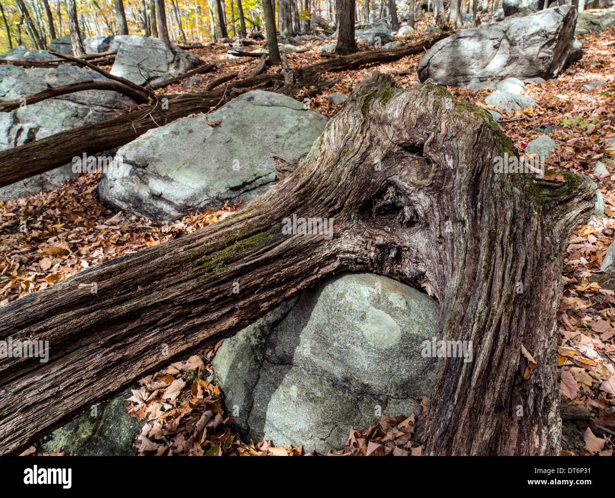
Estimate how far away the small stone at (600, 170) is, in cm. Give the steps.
Edges: (594, 167), (609, 175)
Real size: about 24.6 cm
Apparent size = sqrt((609 - 594)^2 + (175 - 167)^2) = 17 px
Focal length: about 350 px
Distance from the camera = focal length * real size / apparent size = 350 * 24.6 / 17 = 506.5 cm
